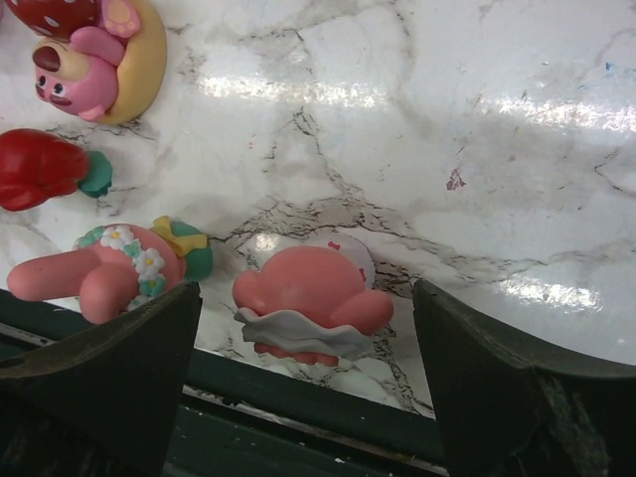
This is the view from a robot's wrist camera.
What's the depth to the pink toy at <310, 308>? Reply in plain English. Answer: Estimated at 12.6 cm.
Test: the pink toy at <310, 308> width greater than 2.1 cm? Answer: Yes.
